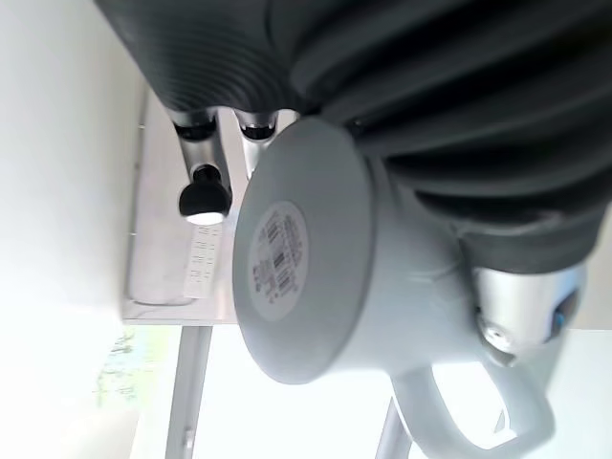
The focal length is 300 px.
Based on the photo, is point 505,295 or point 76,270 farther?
point 76,270

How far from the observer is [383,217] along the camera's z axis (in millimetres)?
65

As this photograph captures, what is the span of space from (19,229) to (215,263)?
536mm

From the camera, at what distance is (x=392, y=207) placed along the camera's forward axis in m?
0.065

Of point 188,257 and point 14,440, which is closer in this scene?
point 14,440

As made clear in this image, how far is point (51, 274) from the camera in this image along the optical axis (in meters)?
0.305

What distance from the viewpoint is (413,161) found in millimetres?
60

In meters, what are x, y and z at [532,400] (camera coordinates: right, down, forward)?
(0.070, 0.048, 0.095)

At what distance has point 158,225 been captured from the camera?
725mm

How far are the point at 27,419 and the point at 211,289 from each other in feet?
1.652

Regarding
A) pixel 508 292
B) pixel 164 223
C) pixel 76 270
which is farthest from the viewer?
pixel 164 223

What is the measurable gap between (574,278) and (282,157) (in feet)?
0.257

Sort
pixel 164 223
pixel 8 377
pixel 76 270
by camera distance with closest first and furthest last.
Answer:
pixel 8 377
pixel 76 270
pixel 164 223

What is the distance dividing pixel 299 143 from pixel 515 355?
0.272ft

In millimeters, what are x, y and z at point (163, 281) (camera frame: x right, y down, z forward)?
(-374, 86, 760)

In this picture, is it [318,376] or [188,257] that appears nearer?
[318,376]

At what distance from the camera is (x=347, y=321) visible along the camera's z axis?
0.069 metres

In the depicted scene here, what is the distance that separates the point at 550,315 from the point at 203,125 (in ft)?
0.407

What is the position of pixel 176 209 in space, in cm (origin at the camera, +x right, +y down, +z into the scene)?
(-33.0, -9.2, 73.1)

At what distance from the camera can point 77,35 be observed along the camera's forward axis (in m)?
0.301

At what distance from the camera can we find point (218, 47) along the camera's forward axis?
2.66 inches

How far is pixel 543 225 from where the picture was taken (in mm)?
53

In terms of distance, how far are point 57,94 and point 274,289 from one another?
32.9cm
